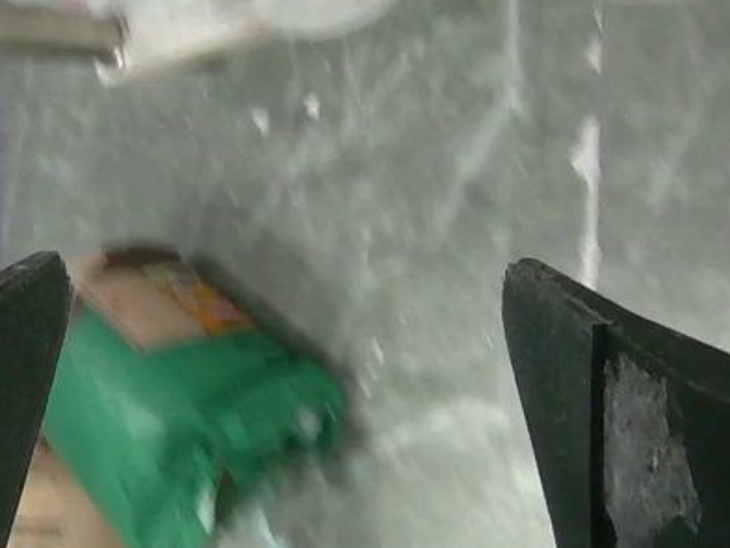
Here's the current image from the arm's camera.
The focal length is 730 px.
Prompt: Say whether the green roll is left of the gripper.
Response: Yes.

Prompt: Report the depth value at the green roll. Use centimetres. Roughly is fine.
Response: Approximately 32cm.

